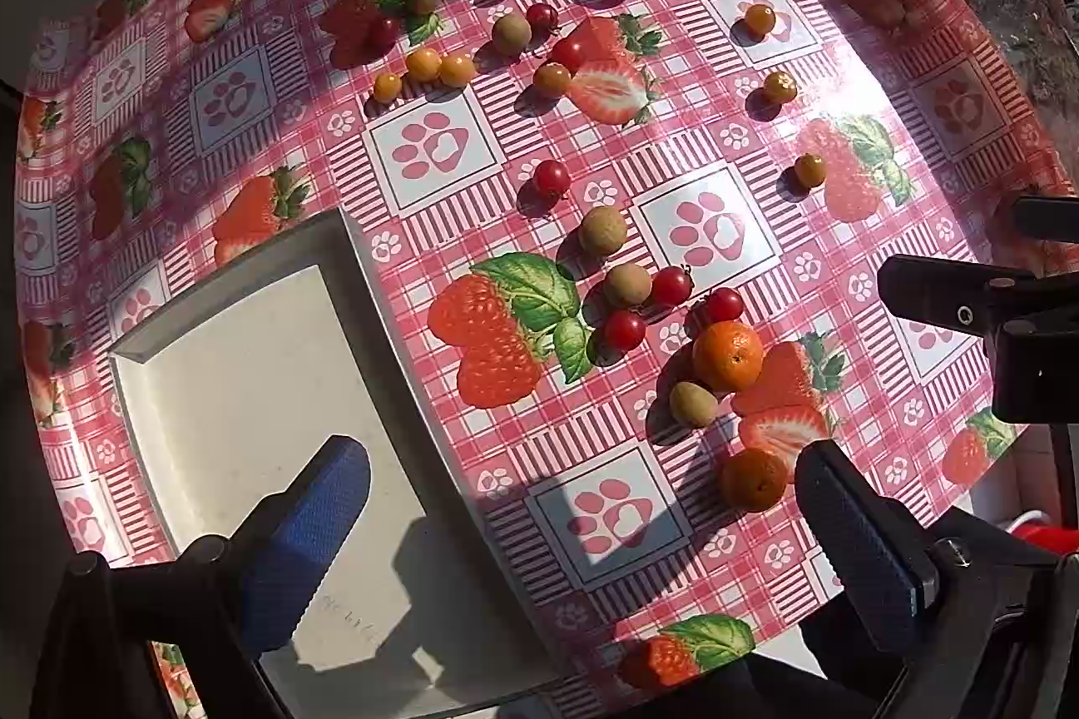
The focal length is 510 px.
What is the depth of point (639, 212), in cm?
30.2
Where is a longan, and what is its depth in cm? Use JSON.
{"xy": [694, 404], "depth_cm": 26.5}
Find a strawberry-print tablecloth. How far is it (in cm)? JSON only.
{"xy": [442, 158], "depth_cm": 30.2}
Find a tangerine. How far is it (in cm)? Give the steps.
Location: (727, 355)
Opposite edges: (727, 319), (727, 393)
Span in the image = 393 - 319 = 74 px
Real span: about 3.9 cm
Depth = focal length * real span / span in the image = 510 * 3.9 / 74 = 26.9 cm
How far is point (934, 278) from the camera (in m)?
0.118
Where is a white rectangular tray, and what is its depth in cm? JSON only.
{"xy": [243, 391], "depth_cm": 27.2}
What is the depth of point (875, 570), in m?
0.070
